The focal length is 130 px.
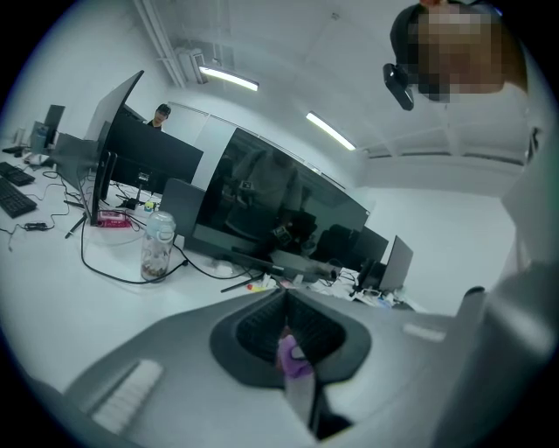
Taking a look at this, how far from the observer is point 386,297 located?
0.643 meters

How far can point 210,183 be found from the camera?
333 millimetres

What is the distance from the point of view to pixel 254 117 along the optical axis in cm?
244.0

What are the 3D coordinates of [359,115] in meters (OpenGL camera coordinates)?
(1.635, 2.296, -2.076)

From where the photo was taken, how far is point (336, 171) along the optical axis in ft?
10.699

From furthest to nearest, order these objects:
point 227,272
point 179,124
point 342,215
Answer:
point 179,124, point 342,215, point 227,272

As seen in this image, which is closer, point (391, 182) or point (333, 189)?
point (333, 189)

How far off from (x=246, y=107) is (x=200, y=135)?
1198 millimetres

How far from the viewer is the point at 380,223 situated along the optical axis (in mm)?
2562

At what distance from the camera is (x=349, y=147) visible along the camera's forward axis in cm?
237.0

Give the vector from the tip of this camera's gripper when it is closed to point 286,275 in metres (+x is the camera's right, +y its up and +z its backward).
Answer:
(0.011, -0.189, -0.484)

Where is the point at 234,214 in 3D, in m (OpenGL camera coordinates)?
(-0.139, 0.026, -0.373)

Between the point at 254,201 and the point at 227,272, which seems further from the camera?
the point at 227,272

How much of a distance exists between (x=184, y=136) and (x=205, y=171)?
95.0 cm

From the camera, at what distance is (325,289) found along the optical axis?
2.206 feet

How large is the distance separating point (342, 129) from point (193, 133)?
343.7 centimetres

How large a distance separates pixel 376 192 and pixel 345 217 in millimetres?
3318

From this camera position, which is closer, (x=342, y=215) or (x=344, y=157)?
(x=342, y=215)

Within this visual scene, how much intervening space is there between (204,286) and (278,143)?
10.202ft

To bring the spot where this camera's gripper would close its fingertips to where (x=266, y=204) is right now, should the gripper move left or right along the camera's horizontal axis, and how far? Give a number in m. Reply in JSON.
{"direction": "left", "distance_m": 0.054}

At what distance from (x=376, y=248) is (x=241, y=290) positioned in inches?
46.87

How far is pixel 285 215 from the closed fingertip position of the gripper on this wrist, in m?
0.321

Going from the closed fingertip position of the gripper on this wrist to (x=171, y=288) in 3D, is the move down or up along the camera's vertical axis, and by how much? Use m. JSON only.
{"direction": "down", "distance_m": 0.117}

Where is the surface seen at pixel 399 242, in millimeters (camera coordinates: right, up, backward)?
(805, -131, -723)

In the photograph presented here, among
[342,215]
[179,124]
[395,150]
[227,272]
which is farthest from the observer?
[395,150]

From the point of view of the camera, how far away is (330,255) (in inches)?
20.76

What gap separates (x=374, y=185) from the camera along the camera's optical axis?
3.006 metres
